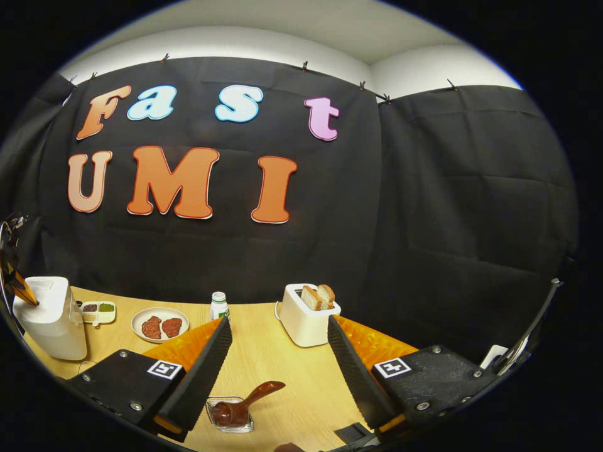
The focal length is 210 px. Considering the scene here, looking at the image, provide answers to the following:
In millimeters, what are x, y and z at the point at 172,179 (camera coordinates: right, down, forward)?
(-478, -202, 623)

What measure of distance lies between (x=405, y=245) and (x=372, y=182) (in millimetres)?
392

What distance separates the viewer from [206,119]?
0.629 meters

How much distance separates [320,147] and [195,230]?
0.663 metres

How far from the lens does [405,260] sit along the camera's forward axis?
2.611 ft

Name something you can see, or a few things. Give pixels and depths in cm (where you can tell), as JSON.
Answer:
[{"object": "dark wooden spoon", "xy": [267, 388]}, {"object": "compartment tray", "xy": [99, 311]}, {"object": "wooden table", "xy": [264, 361], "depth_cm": 41.7}, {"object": "small clear dish", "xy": [240, 429]}, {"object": "white toaster", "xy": [306, 317], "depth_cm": 48.3}, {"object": "small bottle", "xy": [218, 306], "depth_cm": 45.4}]

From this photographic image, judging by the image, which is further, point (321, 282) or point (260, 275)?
point (321, 282)

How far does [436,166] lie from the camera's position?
27.72 inches

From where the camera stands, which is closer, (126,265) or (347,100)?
(126,265)

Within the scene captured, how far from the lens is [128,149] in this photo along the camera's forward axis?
20.24 inches

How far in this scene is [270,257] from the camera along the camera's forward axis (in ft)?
2.713

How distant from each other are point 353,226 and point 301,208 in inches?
11.65

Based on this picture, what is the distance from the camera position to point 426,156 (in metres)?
0.748

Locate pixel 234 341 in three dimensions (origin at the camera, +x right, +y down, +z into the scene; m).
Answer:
(-0.191, 0.396, 0.488)

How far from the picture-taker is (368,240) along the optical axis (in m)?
1.008

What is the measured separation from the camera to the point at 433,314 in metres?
0.609

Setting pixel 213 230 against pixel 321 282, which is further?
pixel 321 282

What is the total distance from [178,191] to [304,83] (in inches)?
32.62
